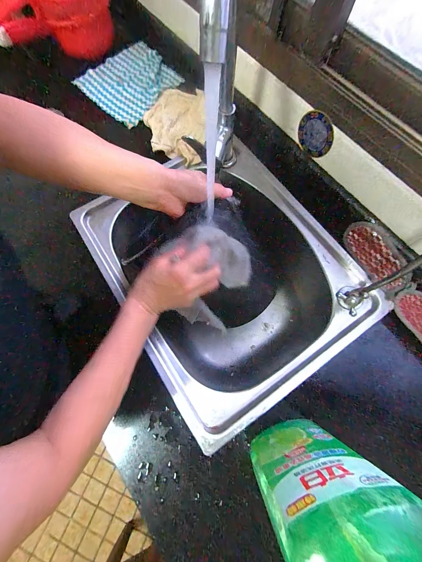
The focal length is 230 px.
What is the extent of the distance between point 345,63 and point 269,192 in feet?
0.702

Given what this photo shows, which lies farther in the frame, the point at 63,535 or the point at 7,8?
the point at 63,535

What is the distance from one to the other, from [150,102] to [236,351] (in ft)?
2.083

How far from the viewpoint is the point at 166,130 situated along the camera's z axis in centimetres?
51.4

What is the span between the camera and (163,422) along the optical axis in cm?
35.4

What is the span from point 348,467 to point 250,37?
0.629 m

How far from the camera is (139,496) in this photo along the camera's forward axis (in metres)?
0.326

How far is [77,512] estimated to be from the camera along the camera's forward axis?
0.905 m

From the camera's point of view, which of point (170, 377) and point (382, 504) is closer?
point (382, 504)

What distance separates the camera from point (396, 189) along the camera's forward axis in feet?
1.150

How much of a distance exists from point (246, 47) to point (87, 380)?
59.3cm

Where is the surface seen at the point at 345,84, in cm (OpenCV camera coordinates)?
(20.9, -30.4, 35.1)

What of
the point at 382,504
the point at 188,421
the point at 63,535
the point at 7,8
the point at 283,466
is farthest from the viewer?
the point at 63,535

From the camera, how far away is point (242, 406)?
353mm

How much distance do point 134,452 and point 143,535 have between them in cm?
90.4

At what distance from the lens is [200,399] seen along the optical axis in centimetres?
36.3

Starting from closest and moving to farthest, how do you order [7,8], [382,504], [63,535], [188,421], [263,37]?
[382,504] < [188,421] < [263,37] < [7,8] < [63,535]

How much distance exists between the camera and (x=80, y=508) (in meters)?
0.911

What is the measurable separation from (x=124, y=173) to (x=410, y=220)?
1.423 ft

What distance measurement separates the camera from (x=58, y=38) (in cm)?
55.2

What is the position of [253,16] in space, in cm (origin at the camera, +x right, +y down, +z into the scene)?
(6.9, -43.7, 37.5)

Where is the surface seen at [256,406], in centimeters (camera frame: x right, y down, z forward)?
(7.0, 19.3, 35.0)

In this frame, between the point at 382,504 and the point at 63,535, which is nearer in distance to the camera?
the point at 382,504
